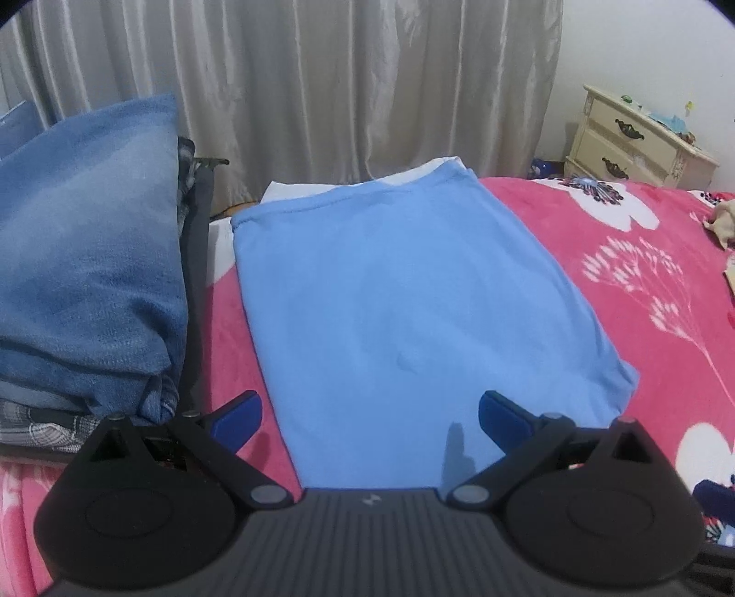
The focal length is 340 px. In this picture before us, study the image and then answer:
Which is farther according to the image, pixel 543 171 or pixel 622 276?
pixel 543 171

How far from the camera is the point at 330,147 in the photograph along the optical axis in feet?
3.688

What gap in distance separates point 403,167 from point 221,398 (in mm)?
1220

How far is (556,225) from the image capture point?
348 mm

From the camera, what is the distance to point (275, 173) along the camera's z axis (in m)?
1.159

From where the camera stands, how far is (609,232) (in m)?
0.352

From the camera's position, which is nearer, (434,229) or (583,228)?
(434,229)

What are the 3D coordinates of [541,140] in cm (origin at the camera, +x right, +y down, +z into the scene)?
(77.3, -76.9, 128.5)

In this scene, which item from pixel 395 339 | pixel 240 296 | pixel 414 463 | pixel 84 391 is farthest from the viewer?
pixel 240 296

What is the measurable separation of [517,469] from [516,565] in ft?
0.098

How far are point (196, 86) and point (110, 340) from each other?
1.173 meters

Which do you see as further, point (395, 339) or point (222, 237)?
point (222, 237)

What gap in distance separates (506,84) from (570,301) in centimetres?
123.7

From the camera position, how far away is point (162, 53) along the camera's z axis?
73.5cm

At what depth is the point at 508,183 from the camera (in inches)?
15.61

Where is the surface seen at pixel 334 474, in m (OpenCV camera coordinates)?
(-0.021, 0.094, 0.179)

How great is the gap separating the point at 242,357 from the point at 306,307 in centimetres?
5.9

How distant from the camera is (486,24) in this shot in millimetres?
873

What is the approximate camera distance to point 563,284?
250mm

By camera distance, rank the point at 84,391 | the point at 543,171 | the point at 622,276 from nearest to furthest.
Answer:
the point at 84,391 → the point at 622,276 → the point at 543,171

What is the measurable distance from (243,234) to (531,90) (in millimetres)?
1366

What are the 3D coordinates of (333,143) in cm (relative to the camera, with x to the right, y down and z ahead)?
(-13.7, -59.2, 112.0)

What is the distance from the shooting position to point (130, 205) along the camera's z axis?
0.465 feet
